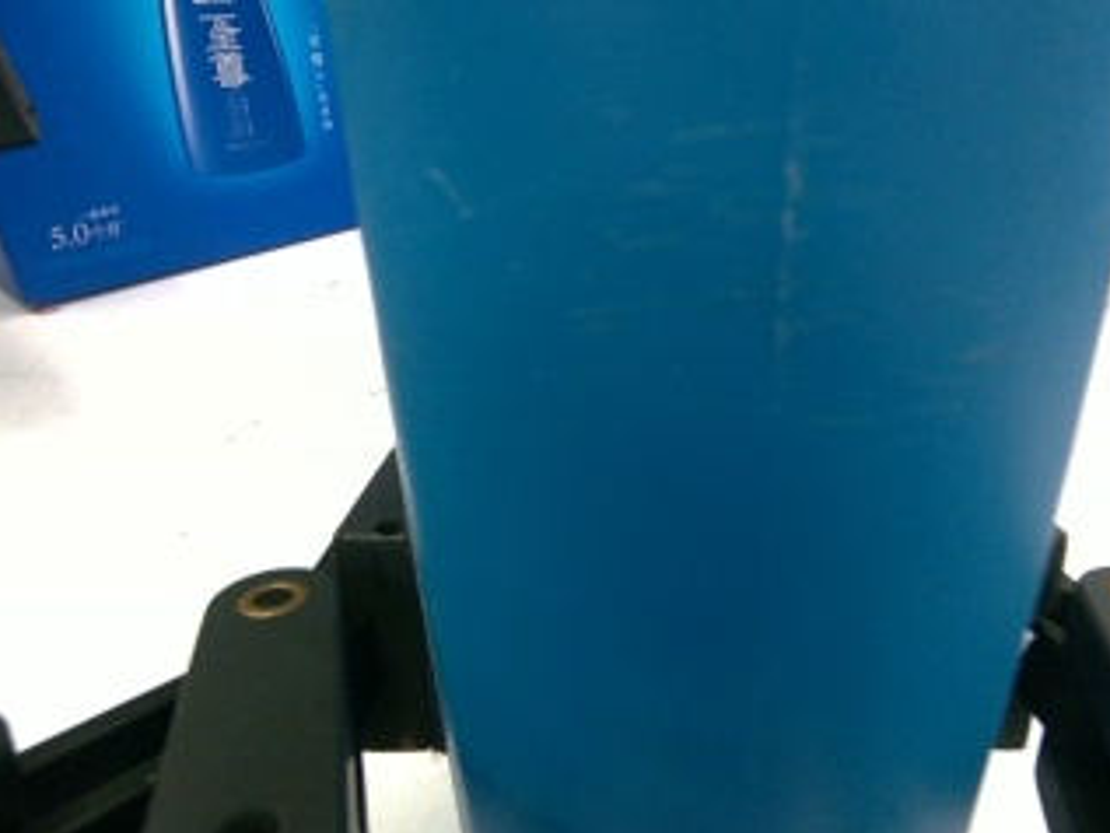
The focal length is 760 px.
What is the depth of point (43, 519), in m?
0.22
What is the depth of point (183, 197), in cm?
39.9
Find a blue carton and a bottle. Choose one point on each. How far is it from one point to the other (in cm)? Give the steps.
Blue carton: at (127, 124), depth ≈ 36.9 cm
Bottle: at (236, 96), depth ≈ 40.2 cm
Offset across the image ≈ 4.7 cm
Depth offset = 40.2 − 36.9 = 3.3 cm
Total distance = √(offset across the image² + depth offset²) = √(4.7² + 3.3²) = 5.7 cm
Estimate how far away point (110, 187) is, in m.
0.37
